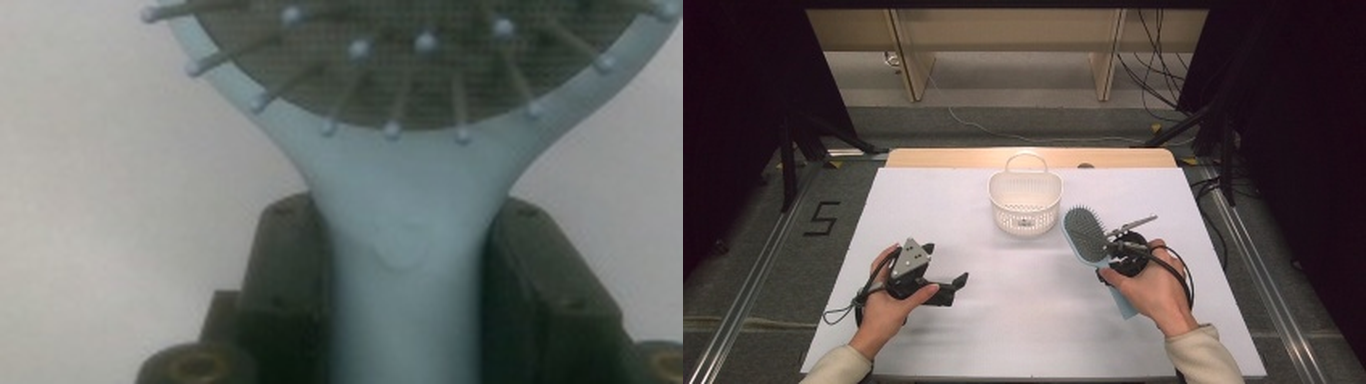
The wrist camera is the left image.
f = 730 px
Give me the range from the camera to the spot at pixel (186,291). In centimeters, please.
18.1 cm
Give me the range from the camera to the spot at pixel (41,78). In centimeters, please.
19.5 cm
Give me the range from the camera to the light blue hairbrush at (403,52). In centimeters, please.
8.4 cm
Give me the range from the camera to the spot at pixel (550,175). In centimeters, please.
18.2 cm
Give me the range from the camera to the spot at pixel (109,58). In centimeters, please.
19.5 cm
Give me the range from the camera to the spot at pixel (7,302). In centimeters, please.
18.2 cm
